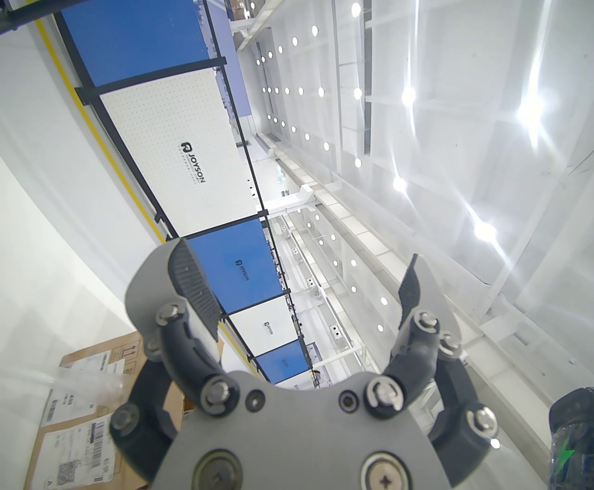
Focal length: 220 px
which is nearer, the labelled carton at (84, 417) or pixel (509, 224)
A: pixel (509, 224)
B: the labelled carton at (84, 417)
B
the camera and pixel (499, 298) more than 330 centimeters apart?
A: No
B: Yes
B
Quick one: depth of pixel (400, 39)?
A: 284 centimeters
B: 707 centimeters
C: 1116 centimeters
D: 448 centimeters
B
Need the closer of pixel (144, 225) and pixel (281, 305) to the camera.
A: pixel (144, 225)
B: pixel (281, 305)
A
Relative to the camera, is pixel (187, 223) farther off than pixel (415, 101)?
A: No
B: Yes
A
